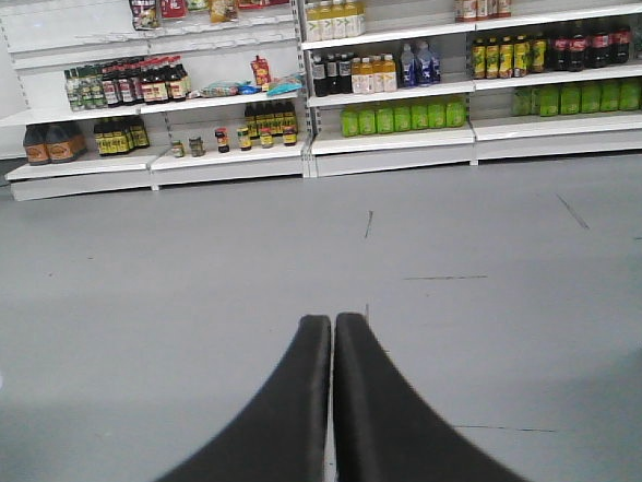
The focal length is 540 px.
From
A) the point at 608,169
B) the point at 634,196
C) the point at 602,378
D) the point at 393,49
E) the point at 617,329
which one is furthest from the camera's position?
the point at 393,49

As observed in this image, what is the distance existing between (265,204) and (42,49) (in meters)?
1.791

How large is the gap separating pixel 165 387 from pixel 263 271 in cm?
65.3

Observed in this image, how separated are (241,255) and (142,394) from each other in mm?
809

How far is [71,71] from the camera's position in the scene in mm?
3154

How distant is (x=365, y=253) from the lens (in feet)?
7.024

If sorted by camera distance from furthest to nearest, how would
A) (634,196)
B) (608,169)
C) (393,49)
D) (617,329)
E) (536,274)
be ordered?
(393,49) → (608,169) → (634,196) → (536,274) → (617,329)

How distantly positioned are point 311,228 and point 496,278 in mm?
865

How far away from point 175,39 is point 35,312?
1.834m

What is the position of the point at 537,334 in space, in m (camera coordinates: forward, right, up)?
(1.569, 0.622, -0.270)

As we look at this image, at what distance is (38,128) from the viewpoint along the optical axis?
327.8cm

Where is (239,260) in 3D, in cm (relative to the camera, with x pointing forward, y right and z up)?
(221.4, -33.3, -8.0)

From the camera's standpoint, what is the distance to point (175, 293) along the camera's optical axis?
2039 millimetres

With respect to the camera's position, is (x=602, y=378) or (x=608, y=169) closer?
(x=602, y=378)

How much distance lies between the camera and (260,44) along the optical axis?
3120 millimetres

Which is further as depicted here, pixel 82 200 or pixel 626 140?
pixel 82 200

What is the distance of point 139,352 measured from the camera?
1.731 metres

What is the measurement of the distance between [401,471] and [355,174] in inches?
116.12

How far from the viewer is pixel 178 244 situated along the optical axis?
2.427 m

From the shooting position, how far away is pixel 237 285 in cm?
203.3

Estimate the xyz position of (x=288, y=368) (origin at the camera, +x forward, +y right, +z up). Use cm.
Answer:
(9.3, -0.5, -2.2)

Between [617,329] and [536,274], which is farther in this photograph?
[536,274]

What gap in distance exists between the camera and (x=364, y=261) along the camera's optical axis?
2079 millimetres
